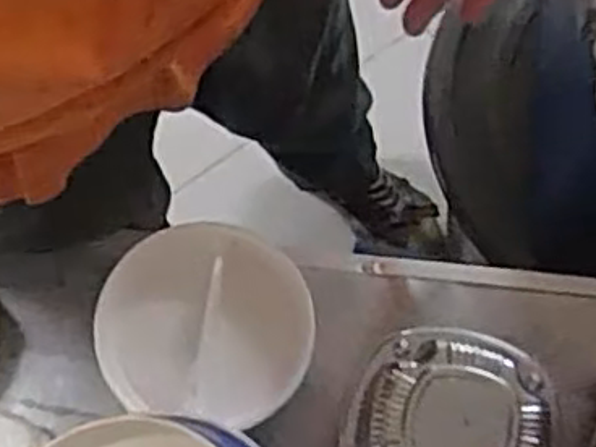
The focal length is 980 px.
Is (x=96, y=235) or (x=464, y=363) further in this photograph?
(x=96, y=235)

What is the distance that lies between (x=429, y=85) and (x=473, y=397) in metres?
0.504

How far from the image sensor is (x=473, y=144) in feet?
3.034

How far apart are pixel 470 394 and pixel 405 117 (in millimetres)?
986

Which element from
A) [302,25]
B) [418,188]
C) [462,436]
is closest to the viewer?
[462,436]

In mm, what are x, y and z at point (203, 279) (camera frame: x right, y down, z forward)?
(-57, 34, 603)

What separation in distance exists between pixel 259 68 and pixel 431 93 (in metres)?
0.315

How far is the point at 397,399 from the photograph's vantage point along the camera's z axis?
561mm

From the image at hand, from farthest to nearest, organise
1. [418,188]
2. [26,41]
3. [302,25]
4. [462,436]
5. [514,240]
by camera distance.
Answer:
[418,188] → [514,240] → [302,25] → [462,436] → [26,41]

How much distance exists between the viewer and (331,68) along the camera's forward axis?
2.955ft

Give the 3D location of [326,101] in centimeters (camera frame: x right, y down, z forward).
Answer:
(2.7, -11.5, 91.8)

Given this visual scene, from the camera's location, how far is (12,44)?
0.375m

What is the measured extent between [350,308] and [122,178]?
18.5 centimetres

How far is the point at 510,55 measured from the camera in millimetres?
872

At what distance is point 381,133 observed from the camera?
5.000 ft

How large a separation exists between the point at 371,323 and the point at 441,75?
15.76 inches

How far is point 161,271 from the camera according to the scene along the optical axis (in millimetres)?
610

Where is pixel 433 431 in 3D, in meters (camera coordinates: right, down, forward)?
(0.077, 0.118, 0.552)

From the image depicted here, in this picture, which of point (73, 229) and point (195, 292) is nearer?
point (195, 292)

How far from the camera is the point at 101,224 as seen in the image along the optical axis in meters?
0.685

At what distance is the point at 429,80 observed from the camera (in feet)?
3.273

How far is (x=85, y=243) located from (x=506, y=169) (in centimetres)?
39.1
